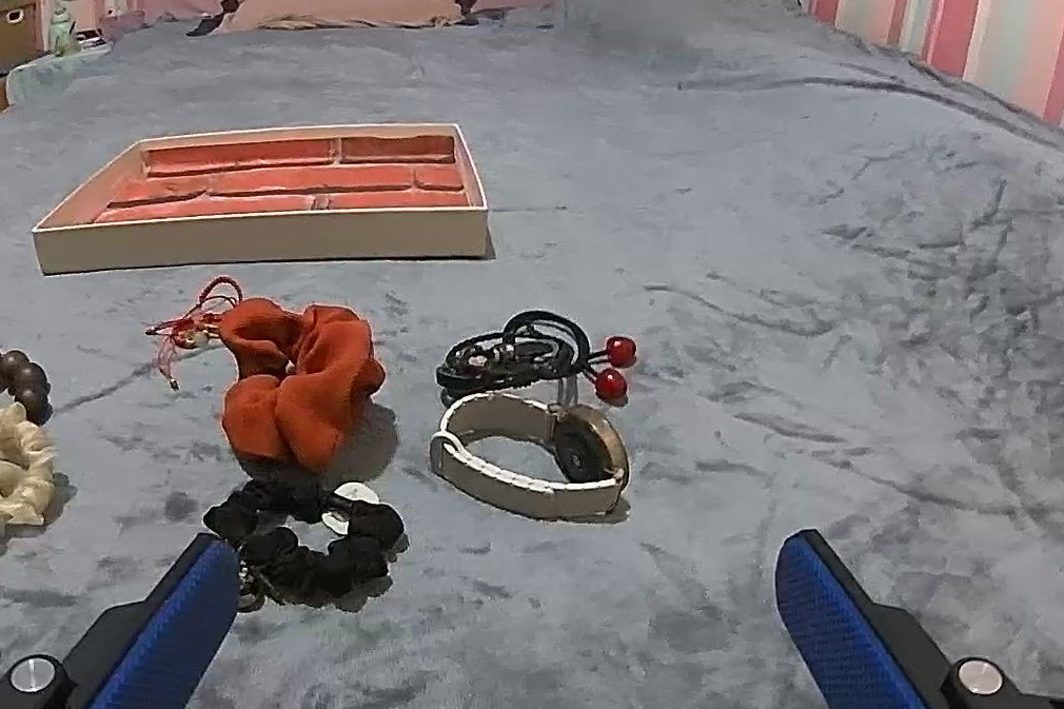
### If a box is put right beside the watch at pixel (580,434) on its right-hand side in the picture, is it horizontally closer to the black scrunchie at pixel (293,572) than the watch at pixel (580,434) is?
No.

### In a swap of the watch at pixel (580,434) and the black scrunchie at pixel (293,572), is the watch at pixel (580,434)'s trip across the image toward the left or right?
Left.

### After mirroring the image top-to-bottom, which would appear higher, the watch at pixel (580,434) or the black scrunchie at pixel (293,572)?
The black scrunchie.

